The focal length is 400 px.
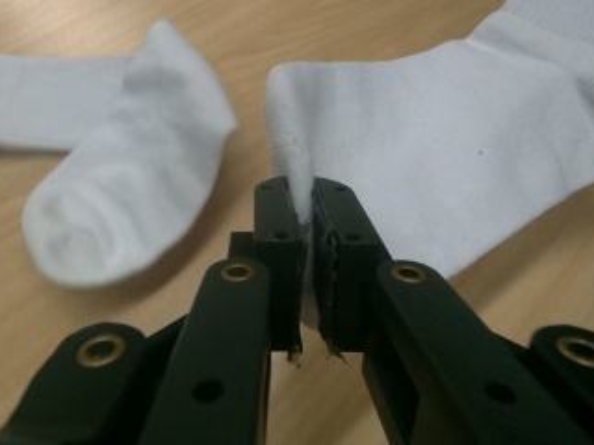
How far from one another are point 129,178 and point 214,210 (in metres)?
0.044

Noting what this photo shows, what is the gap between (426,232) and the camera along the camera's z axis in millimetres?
129

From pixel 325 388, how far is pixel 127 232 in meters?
0.106

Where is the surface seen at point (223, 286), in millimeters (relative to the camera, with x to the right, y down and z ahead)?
(-14, 12, 73)

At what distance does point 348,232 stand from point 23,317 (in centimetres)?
15.4

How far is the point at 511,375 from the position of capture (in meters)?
0.055

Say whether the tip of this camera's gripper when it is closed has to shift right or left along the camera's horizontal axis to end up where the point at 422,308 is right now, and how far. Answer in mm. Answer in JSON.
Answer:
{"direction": "right", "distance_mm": 18}

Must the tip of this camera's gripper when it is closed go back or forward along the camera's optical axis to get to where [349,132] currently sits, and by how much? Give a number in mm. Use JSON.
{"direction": "forward", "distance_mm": 33}

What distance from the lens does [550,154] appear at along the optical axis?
6.63 inches

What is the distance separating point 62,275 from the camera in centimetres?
14.9

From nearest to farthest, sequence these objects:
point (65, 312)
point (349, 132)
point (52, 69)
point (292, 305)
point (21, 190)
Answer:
point (292, 305), point (349, 132), point (65, 312), point (21, 190), point (52, 69)

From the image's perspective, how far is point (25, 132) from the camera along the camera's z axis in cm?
20.4

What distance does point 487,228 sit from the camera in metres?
0.137

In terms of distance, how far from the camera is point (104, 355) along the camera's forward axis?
0.061m

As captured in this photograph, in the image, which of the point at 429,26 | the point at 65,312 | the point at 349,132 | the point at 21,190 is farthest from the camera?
the point at 429,26

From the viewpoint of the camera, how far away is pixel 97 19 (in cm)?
25.8

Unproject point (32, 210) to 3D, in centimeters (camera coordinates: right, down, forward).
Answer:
(-11.4, -0.5, 16.7)

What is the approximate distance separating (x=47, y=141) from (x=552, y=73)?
243 millimetres

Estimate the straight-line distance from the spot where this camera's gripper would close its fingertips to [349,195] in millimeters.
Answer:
15

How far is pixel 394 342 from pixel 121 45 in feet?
0.836

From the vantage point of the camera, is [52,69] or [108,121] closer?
[108,121]

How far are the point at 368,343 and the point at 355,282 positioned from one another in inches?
0.51

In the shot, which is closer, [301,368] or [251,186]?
[301,368]

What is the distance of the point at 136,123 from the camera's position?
199 millimetres

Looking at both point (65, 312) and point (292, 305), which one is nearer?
point (292, 305)

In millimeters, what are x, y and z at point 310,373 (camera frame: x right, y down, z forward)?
(5, 60, 159)

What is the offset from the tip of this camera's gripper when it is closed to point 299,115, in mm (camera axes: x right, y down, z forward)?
(-2, -36, 15)
